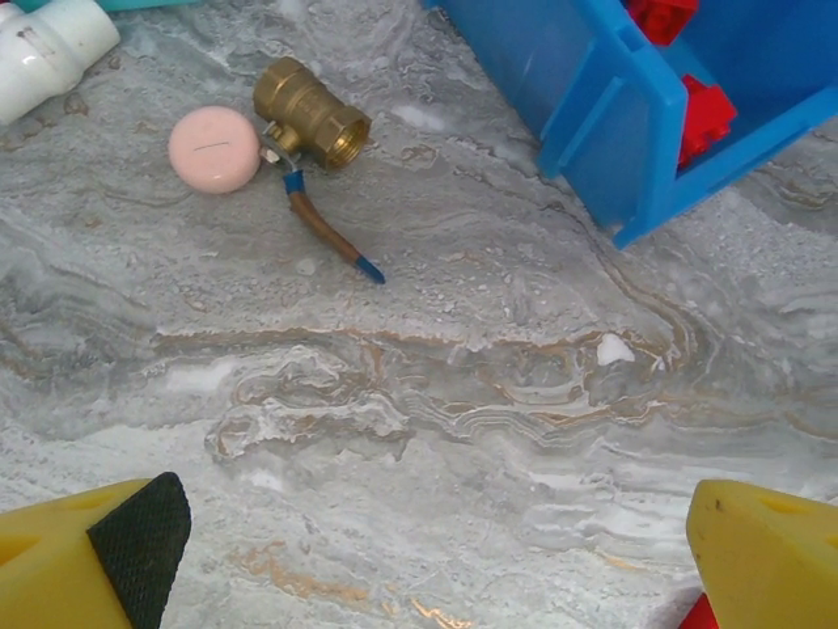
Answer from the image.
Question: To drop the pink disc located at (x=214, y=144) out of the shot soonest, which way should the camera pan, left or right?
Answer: right

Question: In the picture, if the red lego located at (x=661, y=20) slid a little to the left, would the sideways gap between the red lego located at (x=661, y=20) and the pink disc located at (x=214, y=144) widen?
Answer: no

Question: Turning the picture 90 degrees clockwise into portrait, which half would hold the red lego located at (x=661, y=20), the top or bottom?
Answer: bottom

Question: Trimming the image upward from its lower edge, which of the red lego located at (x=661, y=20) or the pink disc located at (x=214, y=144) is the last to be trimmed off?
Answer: the red lego

